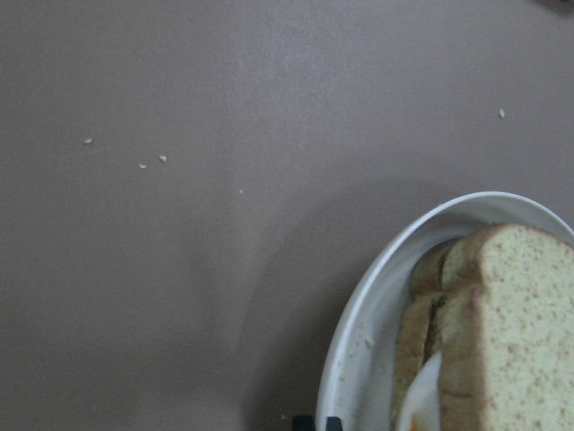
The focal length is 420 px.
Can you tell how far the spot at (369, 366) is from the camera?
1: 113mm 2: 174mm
2

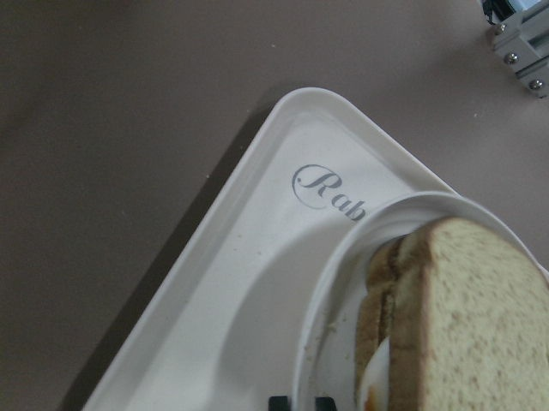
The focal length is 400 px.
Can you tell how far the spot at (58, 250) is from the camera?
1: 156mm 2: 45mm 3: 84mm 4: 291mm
1

